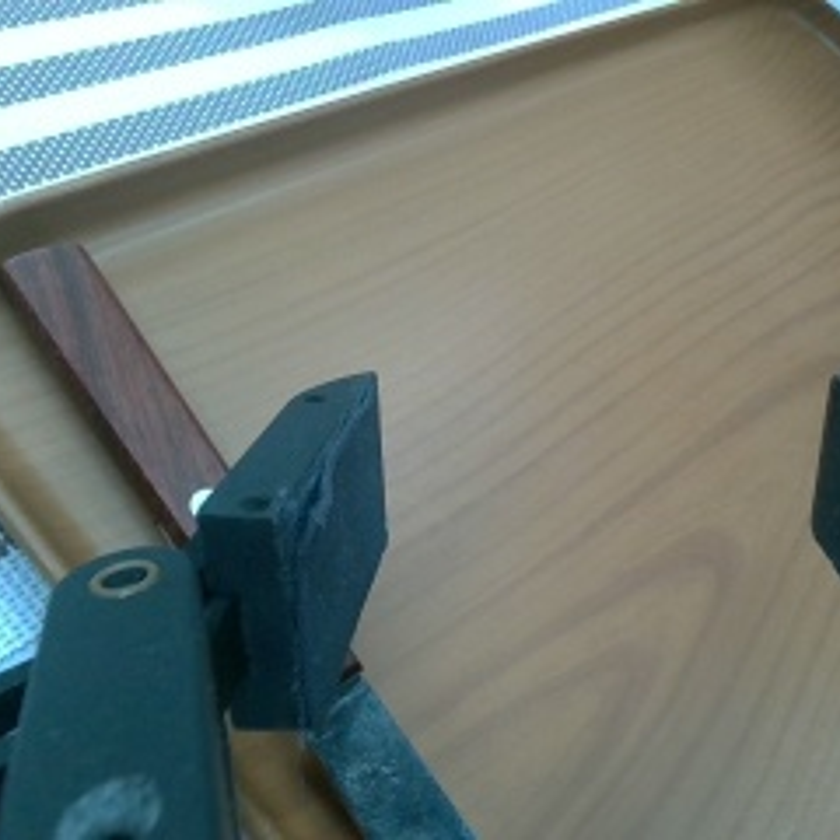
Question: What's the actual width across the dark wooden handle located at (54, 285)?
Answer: Approximately 0.6 in.

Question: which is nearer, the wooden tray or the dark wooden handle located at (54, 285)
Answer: Pretty sure it's the dark wooden handle.

